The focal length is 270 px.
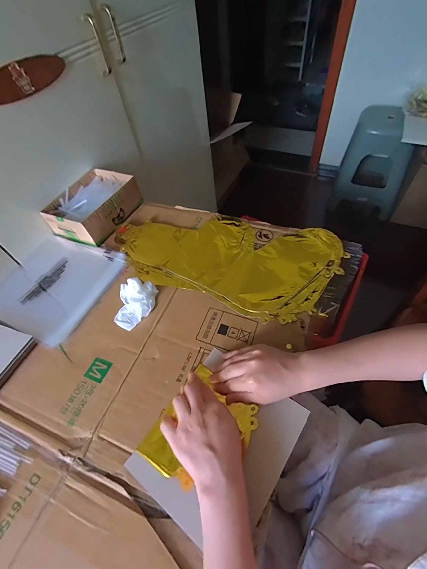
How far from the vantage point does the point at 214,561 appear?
252mm

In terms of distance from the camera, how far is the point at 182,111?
46.48 inches

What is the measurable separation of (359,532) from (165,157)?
1.44 m

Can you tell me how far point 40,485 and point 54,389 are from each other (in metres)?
0.12

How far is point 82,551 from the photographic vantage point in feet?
1.00

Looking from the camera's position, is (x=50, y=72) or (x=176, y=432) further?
(x=50, y=72)

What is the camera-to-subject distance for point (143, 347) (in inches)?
17.54

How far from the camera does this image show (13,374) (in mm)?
439

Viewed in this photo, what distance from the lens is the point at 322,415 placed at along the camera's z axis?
502 millimetres

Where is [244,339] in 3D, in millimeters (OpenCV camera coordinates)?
(52, 91, 439)

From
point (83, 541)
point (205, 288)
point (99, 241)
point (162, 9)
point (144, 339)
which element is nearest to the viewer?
point (83, 541)

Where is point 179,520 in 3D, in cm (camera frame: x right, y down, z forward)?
(-3.9, 27.3, 31.4)

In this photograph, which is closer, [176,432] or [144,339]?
[176,432]

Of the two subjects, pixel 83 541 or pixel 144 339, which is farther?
pixel 144 339

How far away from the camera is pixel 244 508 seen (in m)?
0.28

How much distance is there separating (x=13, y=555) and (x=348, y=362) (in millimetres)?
456

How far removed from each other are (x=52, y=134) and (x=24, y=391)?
580 millimetres

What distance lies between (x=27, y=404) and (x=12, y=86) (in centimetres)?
54.3

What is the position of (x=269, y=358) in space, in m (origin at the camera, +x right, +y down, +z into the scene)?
(0.077, 0.101, 0.362)

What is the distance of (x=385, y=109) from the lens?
1.71 meters

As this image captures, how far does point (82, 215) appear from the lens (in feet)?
1.89

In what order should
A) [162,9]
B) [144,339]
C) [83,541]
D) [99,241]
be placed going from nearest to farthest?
1. [83,541]
2. [144,339]
3. [99,241]
4. [162,9]

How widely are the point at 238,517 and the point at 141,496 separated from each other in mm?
132
